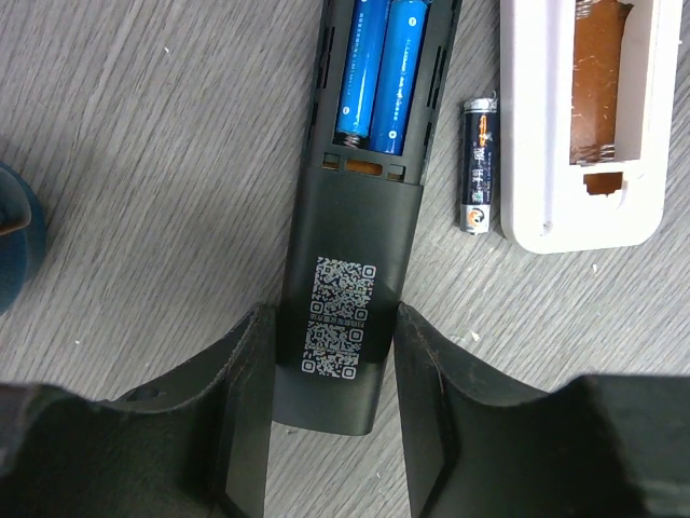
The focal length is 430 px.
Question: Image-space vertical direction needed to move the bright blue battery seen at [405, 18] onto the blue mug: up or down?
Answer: down

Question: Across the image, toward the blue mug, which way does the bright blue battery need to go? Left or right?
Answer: left

